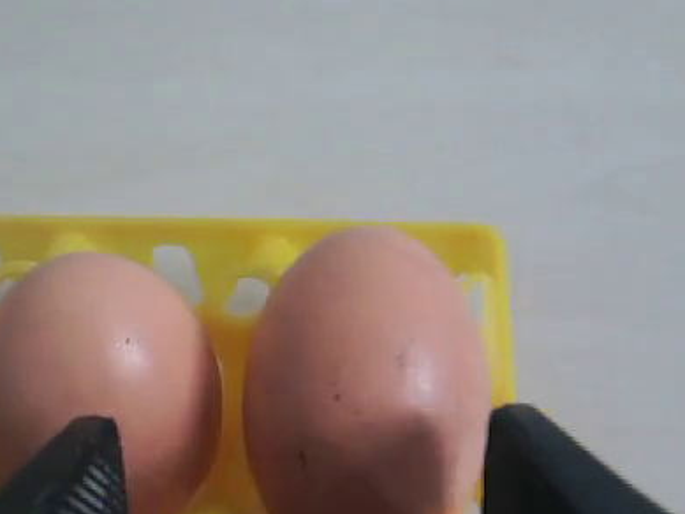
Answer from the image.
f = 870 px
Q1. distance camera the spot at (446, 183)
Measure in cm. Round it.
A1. about 24 cm

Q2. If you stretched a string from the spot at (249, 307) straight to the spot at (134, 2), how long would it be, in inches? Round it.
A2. about 6 in

